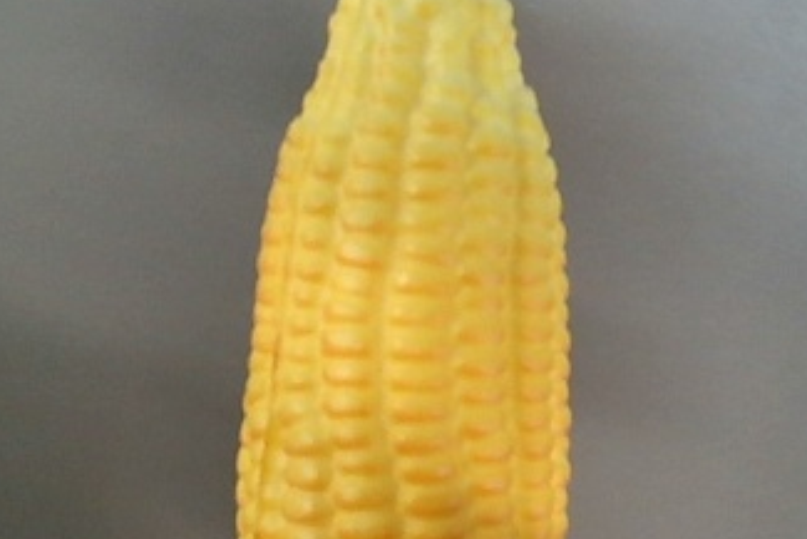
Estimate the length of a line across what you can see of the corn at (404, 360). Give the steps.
Physical size ≈ 4.1 cm
Edge pixels: (252, 360), (567, 360)
Size in pixels = 567 − 252 = 315 px
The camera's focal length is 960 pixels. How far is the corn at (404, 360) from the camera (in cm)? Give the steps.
Depth = focal length × physical size ÷ size in pixels = 960 × 4.1 ÷ 315 = 12.5 cm
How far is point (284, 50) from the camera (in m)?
0.265
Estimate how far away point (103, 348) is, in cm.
29.6
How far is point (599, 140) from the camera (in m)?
0.254
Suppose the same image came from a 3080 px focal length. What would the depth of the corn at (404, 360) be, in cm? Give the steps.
Depth = focal length × physical size ÷ size in pixels = 3080 × 4.1 ÷ 315 = 40.1 cm
